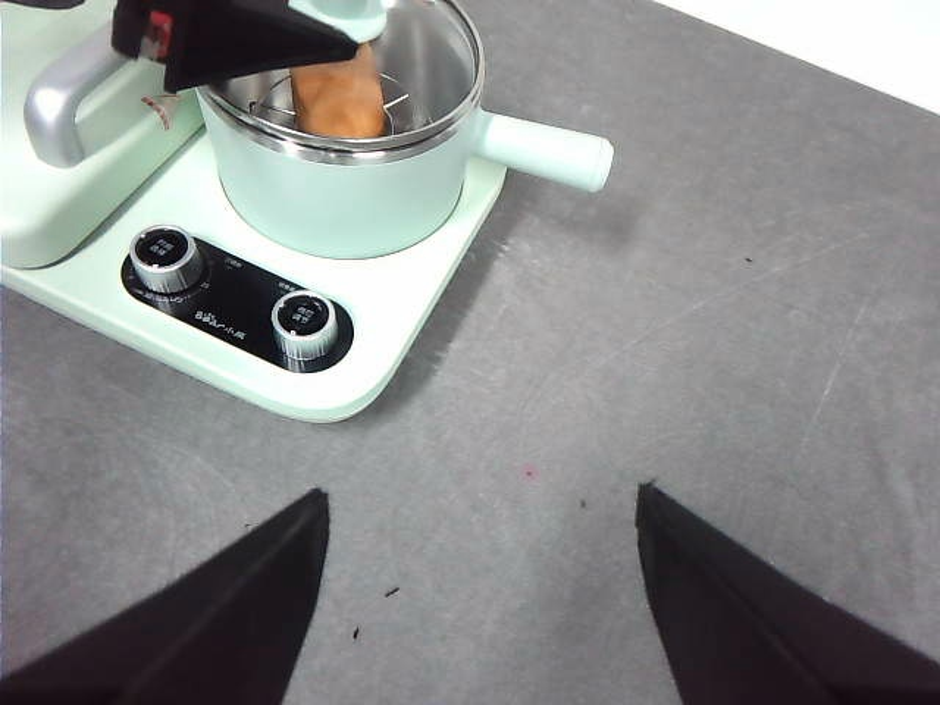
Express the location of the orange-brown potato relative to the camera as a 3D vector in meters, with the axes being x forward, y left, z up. (0.358, 0.077, 0.137)
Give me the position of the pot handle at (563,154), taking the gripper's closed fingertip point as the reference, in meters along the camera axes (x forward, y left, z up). (0.260, -0.046, 0.143)
